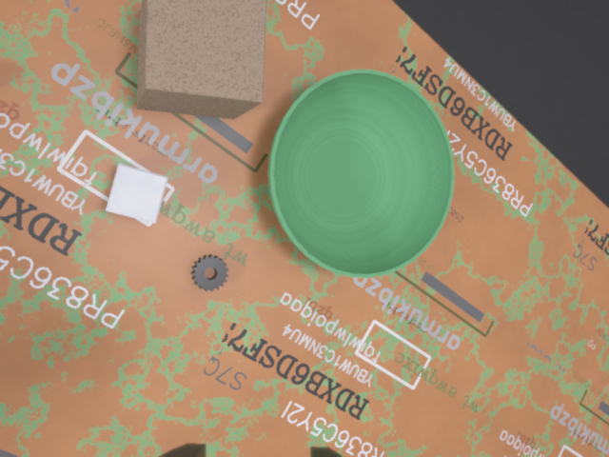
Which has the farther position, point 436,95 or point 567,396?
point 567,396

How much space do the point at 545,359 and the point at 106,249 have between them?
446 mm

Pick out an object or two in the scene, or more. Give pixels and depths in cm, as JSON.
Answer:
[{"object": "bowl", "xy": [362, 173], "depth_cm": 44.4}, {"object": "gear", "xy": [202, 268], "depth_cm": 39.2}, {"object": "cube", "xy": [136, 193], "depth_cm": 34.9}, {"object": "box", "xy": [201, 56], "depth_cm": 31.5}]

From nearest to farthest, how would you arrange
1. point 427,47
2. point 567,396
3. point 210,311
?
point 210,311 → point 427,47 → point 567,396

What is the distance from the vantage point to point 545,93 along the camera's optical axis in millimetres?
1597

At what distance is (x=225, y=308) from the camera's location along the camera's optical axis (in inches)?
16.15

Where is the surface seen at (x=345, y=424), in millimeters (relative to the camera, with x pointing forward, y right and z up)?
(456, 37, -173)

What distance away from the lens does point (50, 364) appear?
1.201 feet

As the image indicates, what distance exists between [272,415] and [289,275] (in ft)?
0.387

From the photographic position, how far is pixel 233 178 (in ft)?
1.335

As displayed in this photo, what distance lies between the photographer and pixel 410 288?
473 millimetres

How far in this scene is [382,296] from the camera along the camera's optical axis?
1.517 feet

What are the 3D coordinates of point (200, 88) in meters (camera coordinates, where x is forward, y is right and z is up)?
(0.316, -0.064, 0.086)

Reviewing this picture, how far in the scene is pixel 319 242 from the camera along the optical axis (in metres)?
0.418

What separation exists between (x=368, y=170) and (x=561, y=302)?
0.881 ft

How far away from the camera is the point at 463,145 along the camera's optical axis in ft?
1.593

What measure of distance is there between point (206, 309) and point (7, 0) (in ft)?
0.837

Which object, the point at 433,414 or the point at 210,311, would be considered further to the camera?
the point at 433,414
